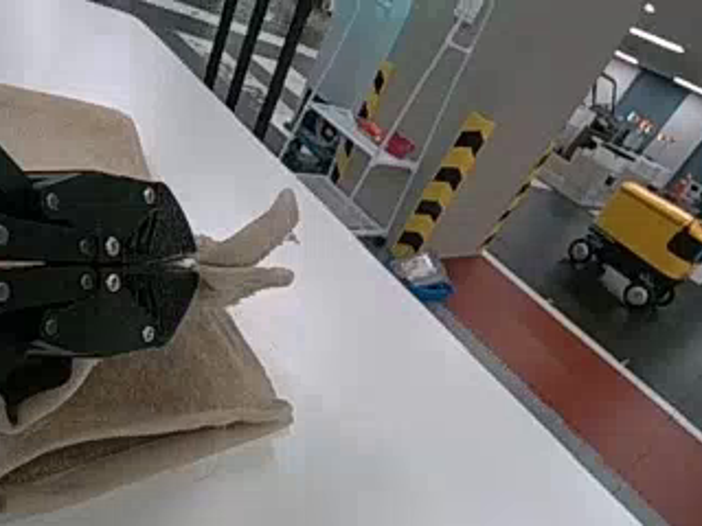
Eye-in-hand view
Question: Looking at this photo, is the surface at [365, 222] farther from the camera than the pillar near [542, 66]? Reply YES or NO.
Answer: YES

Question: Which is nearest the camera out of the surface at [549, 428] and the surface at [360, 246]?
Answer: The surface at [360, 246]

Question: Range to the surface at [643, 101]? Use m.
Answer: 8.19 m

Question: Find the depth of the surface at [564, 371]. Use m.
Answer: 2.28 m

